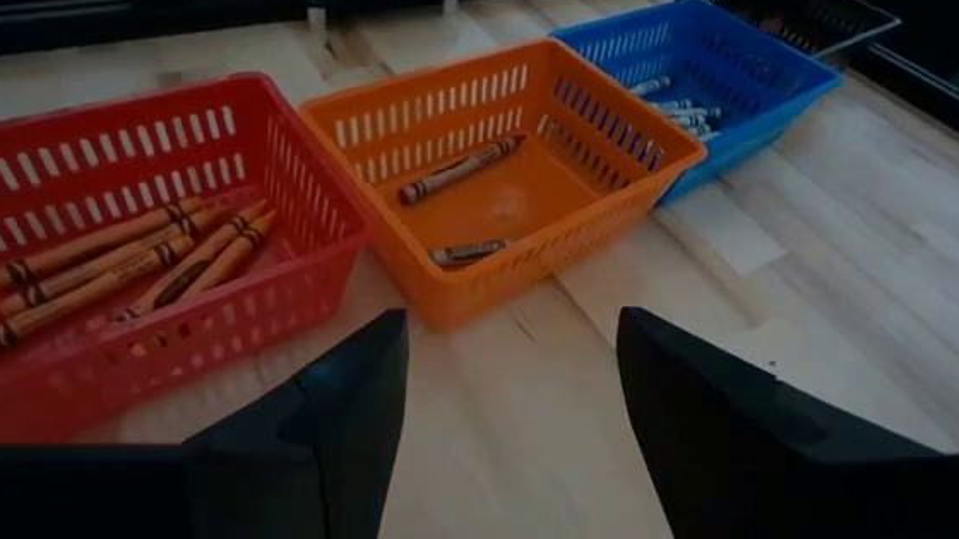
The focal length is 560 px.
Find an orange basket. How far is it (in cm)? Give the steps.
Location: (571, 189)
Endpoints: (464, 61), (573, 259)
Size in pixels = sqrt((573 - 464)^2 + (259 - 61)^2) = 226 px
Real size ≈ 11.5 cm
Distance from the camera = focal length * real size / size in pixels = 560 * 11.5 / 226 = 28.5 cm
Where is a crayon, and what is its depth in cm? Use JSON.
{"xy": [23, 271], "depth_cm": 21.7}
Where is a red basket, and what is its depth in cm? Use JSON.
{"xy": [19, 182], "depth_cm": 21.4}
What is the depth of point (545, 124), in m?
0.33
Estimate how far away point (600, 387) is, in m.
0.23
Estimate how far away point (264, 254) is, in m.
0.25
